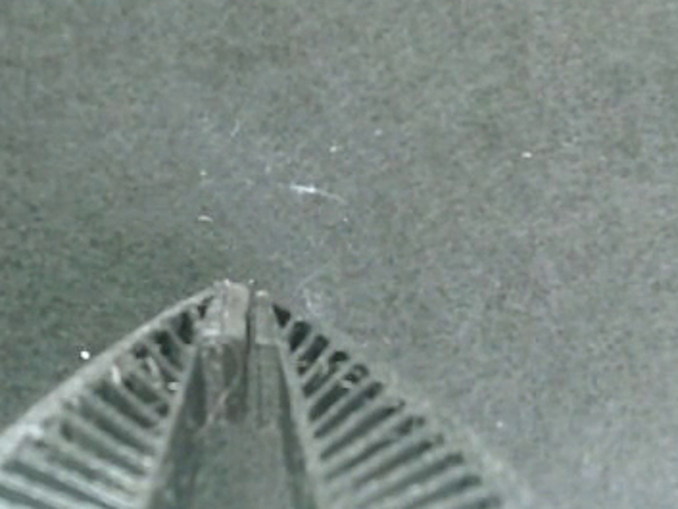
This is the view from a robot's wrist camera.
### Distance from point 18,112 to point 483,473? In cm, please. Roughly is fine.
10 centimeters

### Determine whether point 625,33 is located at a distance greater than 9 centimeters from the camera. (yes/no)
yes

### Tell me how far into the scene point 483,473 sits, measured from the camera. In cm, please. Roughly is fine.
9 centimeters

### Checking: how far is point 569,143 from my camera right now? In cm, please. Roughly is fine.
15 centimeters

